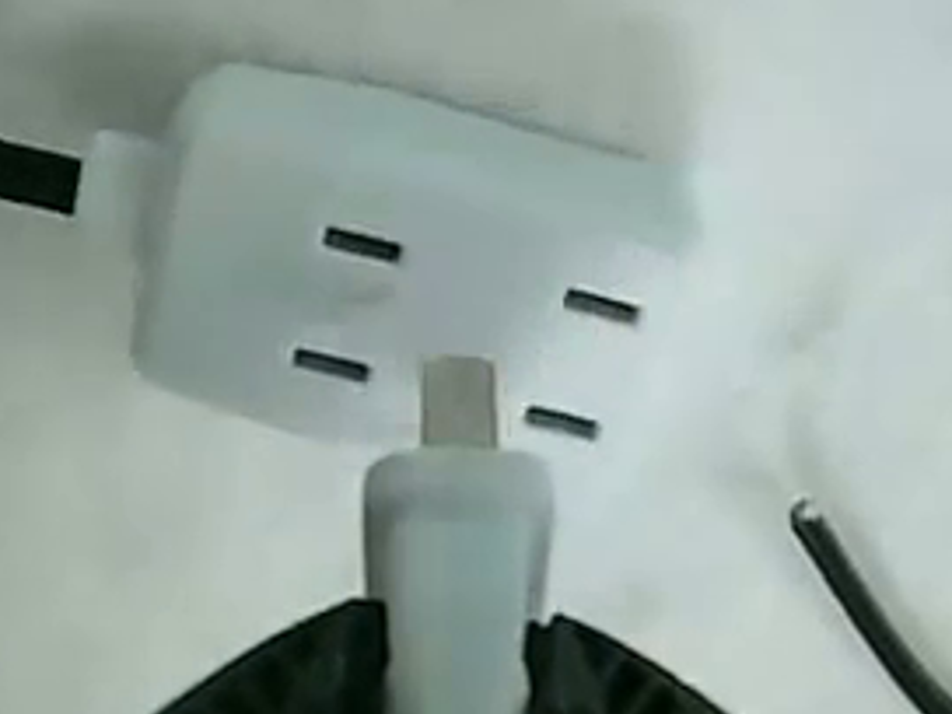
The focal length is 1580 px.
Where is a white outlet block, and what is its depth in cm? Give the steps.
Pixel: (341, 236)
Opposite edges: (81, 187), (657, 348)
Apparent span = sqrt((657 - 81)^2 + (348 - 187)^2) = 598 px
Physical span ≈ 6.3 cm
Distance = focal length * physical span / apparent span = 1580 * 6.3 / 598 = 16.6 cm
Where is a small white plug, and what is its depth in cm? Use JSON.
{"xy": [456, 509], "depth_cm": 13.3}
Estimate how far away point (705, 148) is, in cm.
16.4
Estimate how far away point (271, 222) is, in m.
0.161
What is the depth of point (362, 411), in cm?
17.1
